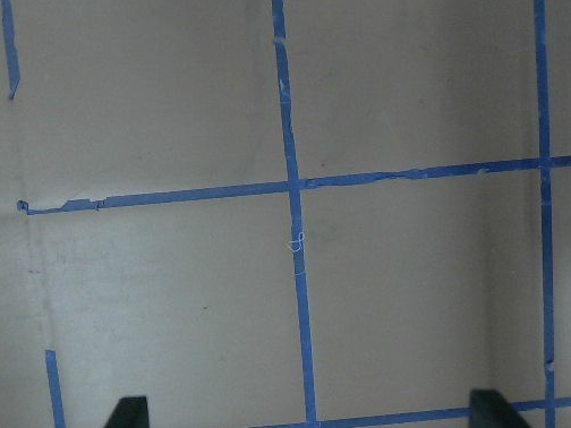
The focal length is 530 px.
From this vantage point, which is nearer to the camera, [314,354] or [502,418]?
[502,418]

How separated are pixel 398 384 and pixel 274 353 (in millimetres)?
125

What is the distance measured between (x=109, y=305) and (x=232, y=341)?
12.2 cm

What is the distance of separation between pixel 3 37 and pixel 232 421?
1.365 ft

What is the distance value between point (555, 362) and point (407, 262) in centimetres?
18.0

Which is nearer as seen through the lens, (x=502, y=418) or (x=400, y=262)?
(x=502, y=418)

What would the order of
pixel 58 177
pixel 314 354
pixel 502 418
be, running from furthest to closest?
1. pixel 314 354
2. pixel 58 177
3. pixel 502 418

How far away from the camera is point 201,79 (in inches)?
18.73

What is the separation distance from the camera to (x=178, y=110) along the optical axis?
47.7cm

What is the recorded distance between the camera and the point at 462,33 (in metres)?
0.485

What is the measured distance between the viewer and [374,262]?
0.503 meters

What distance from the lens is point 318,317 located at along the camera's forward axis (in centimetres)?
50.6

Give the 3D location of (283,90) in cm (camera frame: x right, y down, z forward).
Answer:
(-0.2, -11.3, 48.1)

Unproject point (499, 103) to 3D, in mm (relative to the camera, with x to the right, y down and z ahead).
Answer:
(197, -102, 493)

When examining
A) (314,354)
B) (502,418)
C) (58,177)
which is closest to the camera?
(502,418)

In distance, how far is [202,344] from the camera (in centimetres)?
50.3

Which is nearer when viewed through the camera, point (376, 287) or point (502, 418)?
point (502, 418)

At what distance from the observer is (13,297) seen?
0.488m

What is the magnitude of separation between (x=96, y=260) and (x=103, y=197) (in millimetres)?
60

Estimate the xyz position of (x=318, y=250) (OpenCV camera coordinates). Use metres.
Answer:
(0.031, 0.035, 0.499)

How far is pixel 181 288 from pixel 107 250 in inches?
3.07

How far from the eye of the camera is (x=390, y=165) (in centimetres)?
49.4

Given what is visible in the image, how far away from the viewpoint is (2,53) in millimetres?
463
